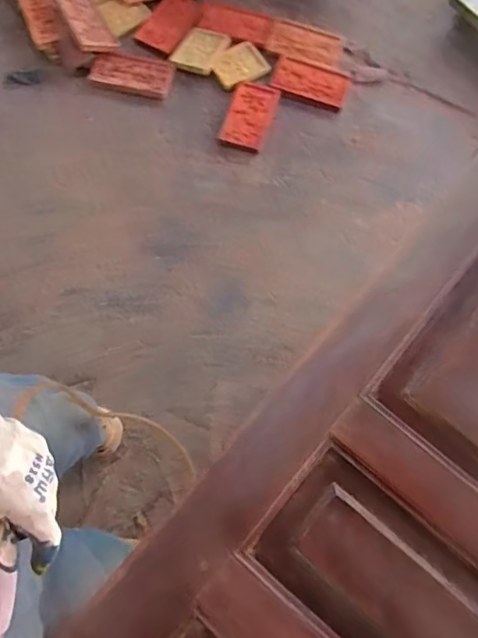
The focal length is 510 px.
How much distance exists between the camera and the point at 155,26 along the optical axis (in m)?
1.72

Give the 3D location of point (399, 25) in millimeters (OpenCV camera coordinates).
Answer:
(611, -1116, 1925)

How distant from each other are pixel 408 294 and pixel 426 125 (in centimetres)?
113.4

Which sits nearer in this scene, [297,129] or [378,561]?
[378,561]

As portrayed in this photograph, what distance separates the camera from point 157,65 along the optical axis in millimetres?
1690

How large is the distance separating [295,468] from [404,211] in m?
1.08

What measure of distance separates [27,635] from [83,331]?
92.7cm

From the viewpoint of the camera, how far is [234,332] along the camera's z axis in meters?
1.41

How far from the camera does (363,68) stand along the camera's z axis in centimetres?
172.6

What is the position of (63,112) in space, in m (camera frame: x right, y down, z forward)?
(-0.558, -0.657, 1.637)

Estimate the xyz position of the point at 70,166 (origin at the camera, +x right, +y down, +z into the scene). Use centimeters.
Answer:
(-51.5, -46.7, 157.6)

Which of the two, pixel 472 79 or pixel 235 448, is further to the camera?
pixel 472 79

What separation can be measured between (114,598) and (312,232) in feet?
3.76

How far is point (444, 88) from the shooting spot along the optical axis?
1.86 m

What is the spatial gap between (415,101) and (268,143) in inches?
20.45

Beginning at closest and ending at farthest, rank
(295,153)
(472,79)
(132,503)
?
1. (132,503)
2. (295,153)
3. (472,79)

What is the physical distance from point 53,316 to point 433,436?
1.09m

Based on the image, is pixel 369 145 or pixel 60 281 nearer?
pixel 60 281

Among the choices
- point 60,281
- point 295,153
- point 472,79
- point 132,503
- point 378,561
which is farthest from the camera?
point 472,79

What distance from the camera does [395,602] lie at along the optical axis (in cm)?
58.9

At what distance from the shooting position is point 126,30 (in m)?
1.70

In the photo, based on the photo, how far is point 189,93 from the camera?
1.67 m

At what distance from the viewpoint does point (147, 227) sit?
1520 millimetres
